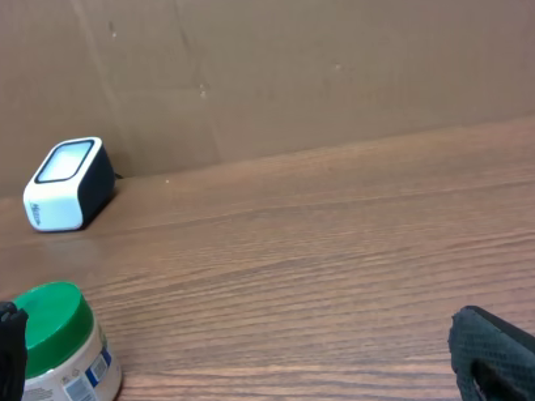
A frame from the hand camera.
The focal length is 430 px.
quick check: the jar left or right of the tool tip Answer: Easy: left.
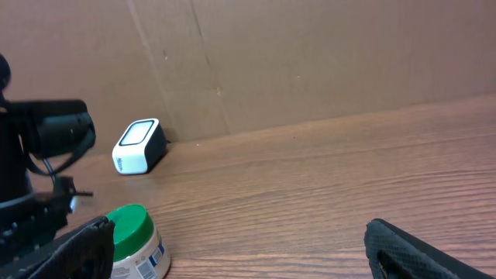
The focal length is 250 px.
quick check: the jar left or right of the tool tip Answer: Easy: left.
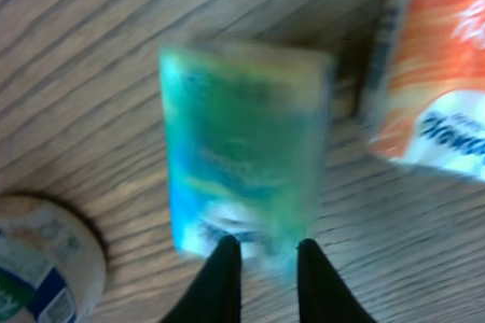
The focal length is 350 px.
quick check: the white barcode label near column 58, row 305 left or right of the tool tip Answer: Easy: left.
